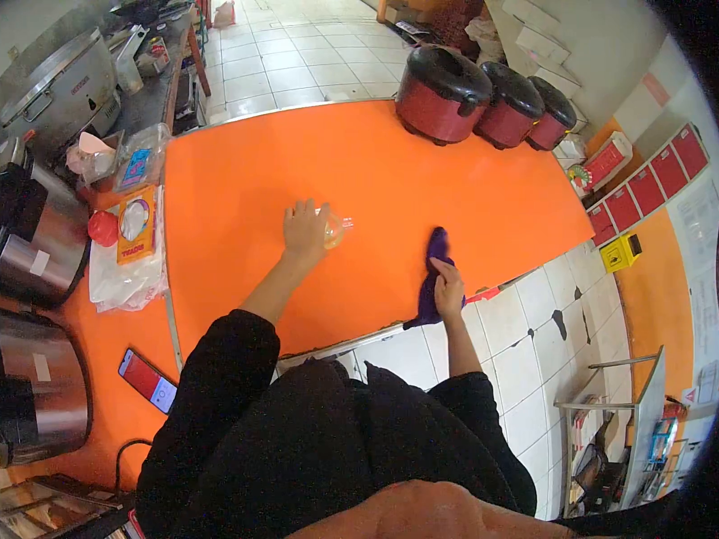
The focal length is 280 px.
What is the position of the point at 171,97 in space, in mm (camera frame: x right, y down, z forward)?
(-695, -680, 727)

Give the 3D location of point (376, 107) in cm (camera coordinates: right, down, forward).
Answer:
(7.3, -52.5, 78.8)

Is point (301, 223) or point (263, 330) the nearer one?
point (263, 330)

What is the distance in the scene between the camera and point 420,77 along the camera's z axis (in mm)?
630

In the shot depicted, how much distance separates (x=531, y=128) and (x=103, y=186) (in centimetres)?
146.2

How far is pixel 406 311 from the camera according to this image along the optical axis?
616 mm

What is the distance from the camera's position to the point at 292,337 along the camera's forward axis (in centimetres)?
53.1

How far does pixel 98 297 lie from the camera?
0.430m

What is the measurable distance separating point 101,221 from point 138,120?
45.4cm

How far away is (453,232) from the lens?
962 millimetres

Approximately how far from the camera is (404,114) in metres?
0.747

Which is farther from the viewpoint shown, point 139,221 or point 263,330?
point 139,221

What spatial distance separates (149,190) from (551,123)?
150.7 centimetres

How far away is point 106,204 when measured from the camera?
47.9 centimetres

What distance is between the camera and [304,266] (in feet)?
1.508

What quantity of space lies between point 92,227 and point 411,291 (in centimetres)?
81.8

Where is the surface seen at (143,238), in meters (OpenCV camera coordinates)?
(-0.496, -0.074, 0.493)

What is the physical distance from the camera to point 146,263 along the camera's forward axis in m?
0.497

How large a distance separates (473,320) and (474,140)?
1.125 meters

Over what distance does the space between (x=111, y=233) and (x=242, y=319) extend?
1.563 ft
